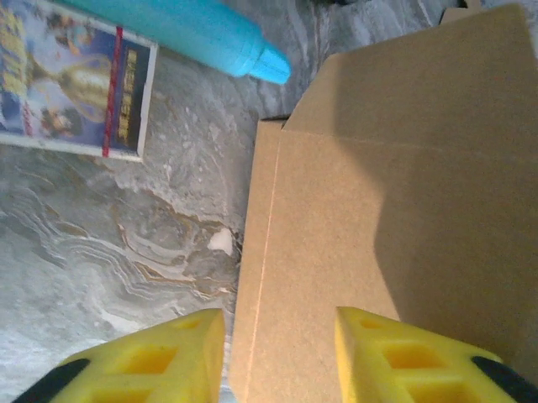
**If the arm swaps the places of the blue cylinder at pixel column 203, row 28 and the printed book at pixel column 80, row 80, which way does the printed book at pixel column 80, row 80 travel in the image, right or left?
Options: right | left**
right

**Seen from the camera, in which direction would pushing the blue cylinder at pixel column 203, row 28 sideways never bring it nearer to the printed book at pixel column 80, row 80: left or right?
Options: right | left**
right

